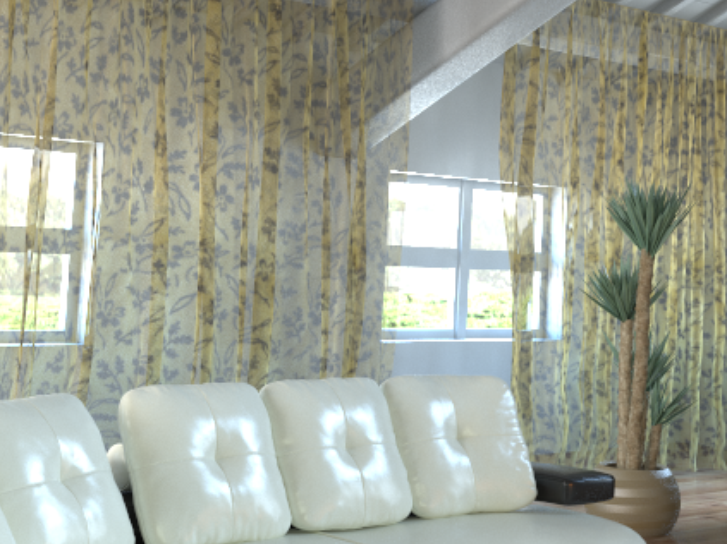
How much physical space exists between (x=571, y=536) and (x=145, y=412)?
1319 millimetres

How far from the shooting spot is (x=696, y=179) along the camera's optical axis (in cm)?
2044

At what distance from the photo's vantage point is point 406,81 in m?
12.2

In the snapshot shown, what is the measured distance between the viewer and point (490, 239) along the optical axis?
29.7ft

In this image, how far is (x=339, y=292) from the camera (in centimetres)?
1175

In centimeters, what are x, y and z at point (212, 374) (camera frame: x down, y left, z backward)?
(68, 100, -1027)

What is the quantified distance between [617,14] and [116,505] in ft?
37.6

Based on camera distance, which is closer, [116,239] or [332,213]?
[116,239]

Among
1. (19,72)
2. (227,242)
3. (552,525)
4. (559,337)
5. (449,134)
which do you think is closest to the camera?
(552,525)

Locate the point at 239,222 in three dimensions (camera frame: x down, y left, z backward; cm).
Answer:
(-38, 93, -1152)

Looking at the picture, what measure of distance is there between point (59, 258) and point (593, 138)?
5.89 meters

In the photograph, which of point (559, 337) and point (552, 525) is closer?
point (552, 525)

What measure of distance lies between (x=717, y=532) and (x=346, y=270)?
191 inches

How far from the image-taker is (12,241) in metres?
10.8

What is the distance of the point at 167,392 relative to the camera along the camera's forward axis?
13.4 feet

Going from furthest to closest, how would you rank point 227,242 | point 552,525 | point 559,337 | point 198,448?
point 559,337, point 227,242, point 552,525, point 198,448

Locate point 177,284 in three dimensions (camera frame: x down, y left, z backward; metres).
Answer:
(0.08, 1.36, -11.27)

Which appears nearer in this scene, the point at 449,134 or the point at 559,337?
the point at 449,134

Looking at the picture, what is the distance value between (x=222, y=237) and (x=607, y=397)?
28.1 ft

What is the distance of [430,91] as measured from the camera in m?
7.53

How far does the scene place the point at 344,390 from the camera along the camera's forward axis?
451cm

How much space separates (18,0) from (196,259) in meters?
2.29

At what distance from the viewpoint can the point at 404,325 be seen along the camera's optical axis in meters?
8.61
